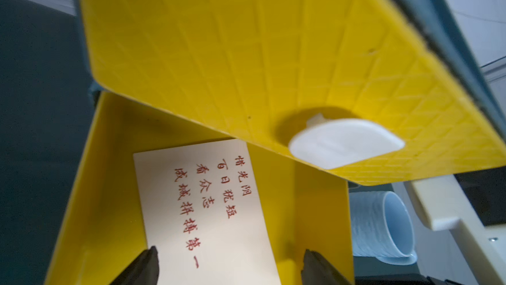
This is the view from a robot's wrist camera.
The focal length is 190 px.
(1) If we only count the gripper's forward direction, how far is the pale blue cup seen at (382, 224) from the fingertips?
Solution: 14.2cm.
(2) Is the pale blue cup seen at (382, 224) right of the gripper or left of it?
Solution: Pretty sure it's right.
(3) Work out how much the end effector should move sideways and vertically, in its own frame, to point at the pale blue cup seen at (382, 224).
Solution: The gripper should go 21.8cm right and 12.3cm down.
